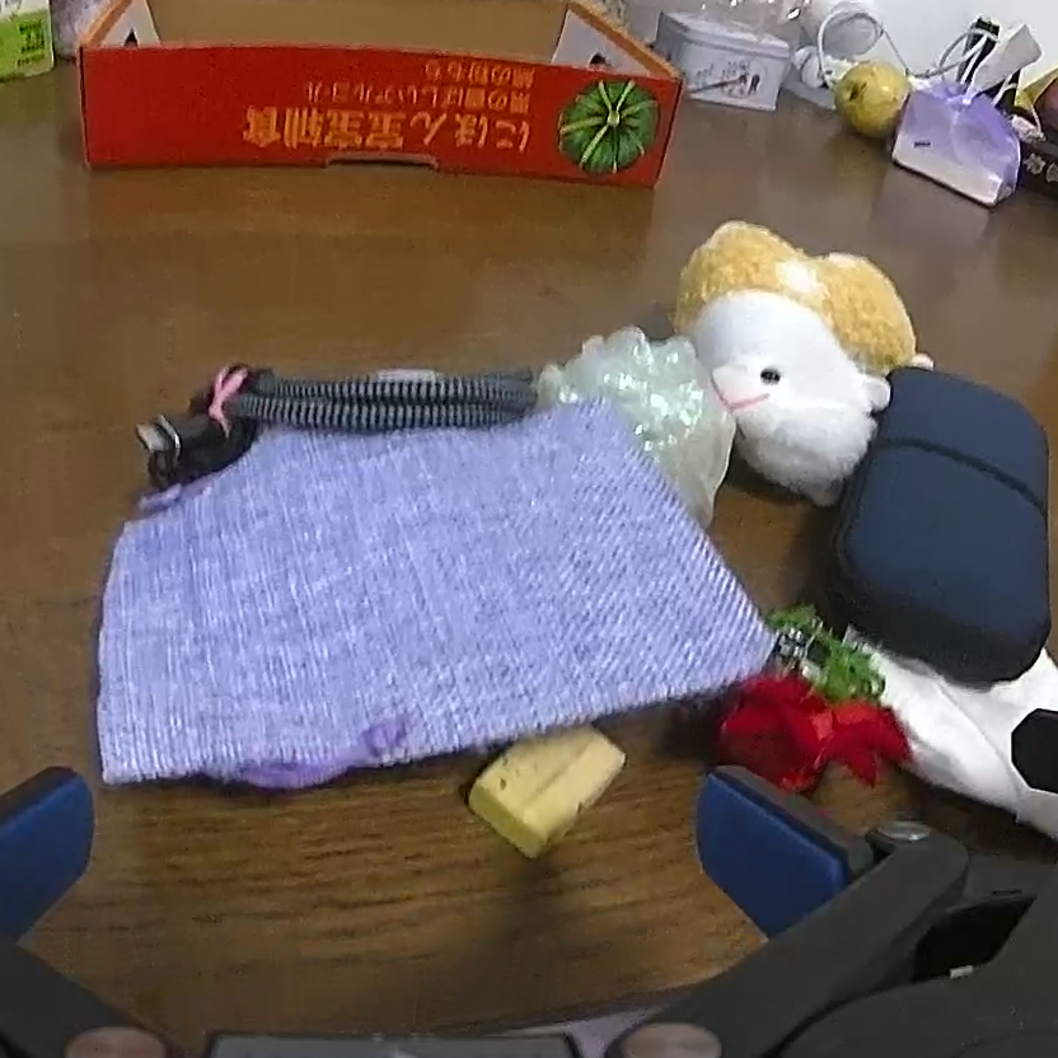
Sweeping the plush toy at (782, 382) away from the yellow block at (543, 783) means moving it which way in the image, left or right?
=> Right
In a selfie-style mirrored version of this photo, is the plush toy at (782, 382) on the right side?
=> No
